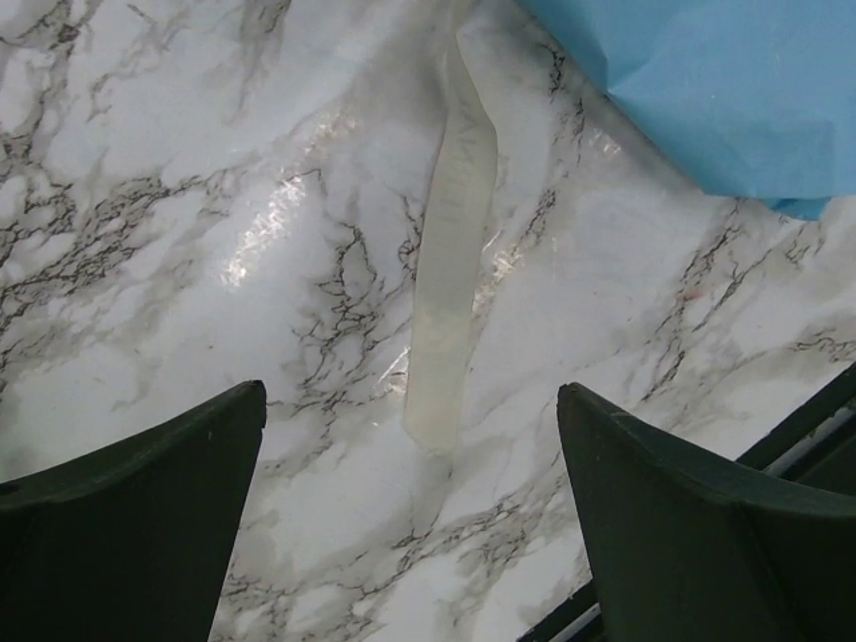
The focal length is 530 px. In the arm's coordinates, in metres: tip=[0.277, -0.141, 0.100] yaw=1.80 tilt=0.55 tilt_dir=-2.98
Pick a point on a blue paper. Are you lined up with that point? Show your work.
Blue paper: at (738, 86)
Where the gripper would land: (408, 308)
Offset right in the picture ≈ 0.109 m
Offset up in the picture ≈ 0.086 m
Picture right, in the arm's axes = (cos(yaw), sin(yaw)) = (cos(1.80), sin(1.80)) = (-0.227, 0.974)
Picture up, in the arm's axes = (-sin(yaw), cos(yaw)) = (-0.974, -0.227)
Move = offset right × picture right + offset up × picture up = 0.109 × (-0.227, 0.974) + 0.086 × (-0.974, -0.227) = (-0.109, 0.087) m
New position = tip + move = (0.277, -0.141) + (-0.109, 0.087) = (0.168, -0.054) m
Length of the move = √((-0.109)² + 0.087²) = 0.139 m
Lined up (within 0.02 m)? 0.139 ≥ 0.02, so no
